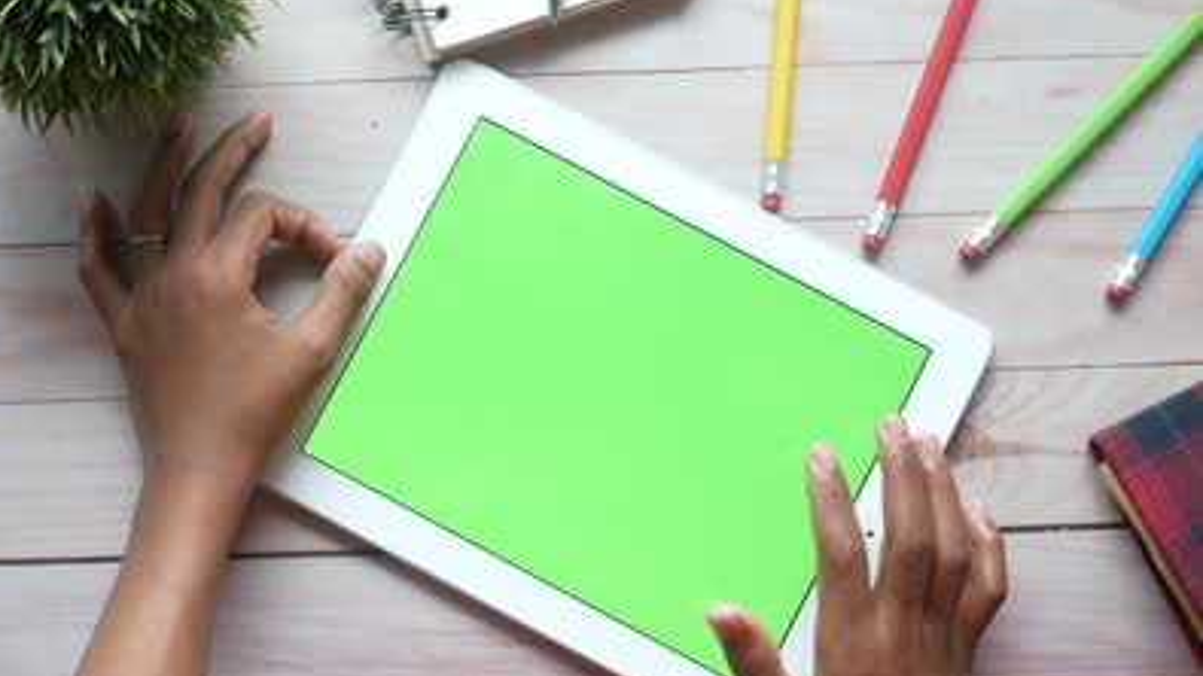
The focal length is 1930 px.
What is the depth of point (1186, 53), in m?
0.77
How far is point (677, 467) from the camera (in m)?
0.76
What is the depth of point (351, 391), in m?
0.76
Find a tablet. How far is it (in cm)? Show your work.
Location: (610, 388)
Edges: (360, 235), (878, 516)
Span in the image = √((878 - 360)² + (516 - 235)²) = 589 px
Real span ≈ 23.2 cm
Depth = focal length × real span / span in the image = 1930 × 23.2 / 589 = 76.0 cm
